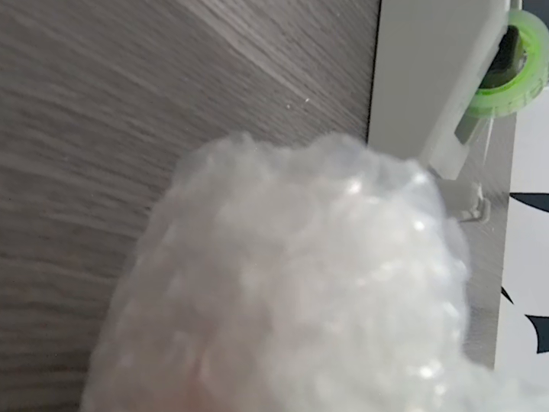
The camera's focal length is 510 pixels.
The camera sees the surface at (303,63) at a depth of 7.5 inches.
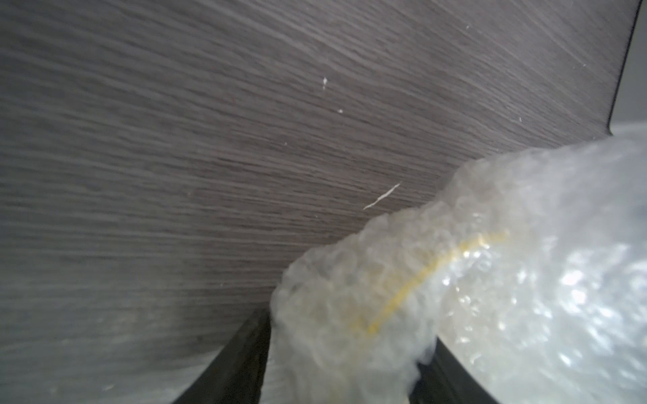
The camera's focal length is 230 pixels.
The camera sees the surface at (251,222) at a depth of 3.5 inches.
